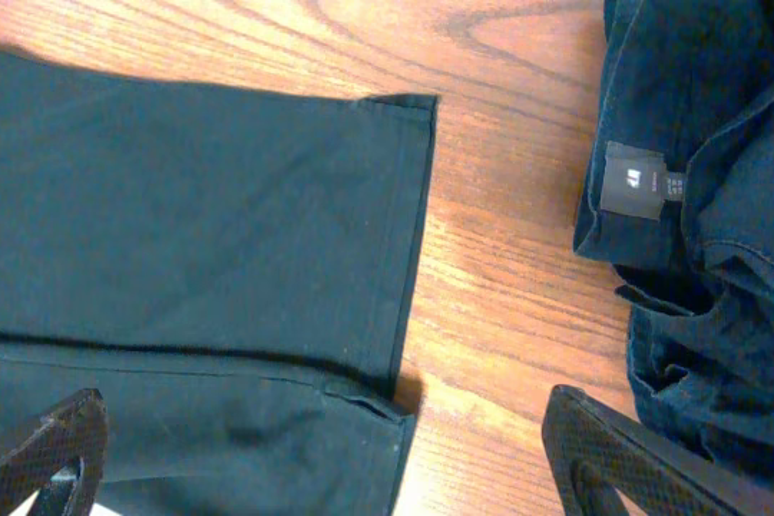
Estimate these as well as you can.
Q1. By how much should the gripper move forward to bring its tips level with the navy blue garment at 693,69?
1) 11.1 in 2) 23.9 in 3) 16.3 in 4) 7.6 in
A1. 4)

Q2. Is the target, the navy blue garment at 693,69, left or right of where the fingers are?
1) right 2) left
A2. 1)

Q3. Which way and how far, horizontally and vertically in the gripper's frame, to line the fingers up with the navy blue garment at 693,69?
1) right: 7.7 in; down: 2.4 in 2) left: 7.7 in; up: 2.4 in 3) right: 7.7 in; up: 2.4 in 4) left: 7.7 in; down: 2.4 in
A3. 3)

